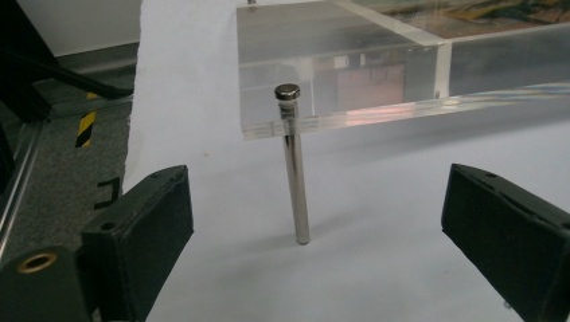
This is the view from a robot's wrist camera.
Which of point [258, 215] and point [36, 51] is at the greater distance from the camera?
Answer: point [36, 51]
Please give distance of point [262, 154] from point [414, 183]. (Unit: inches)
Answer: around 3.2in
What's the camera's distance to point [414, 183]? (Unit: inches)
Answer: around 5.8in
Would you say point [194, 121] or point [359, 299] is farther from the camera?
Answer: point [194, 121]
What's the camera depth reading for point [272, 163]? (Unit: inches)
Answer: around 6.3in
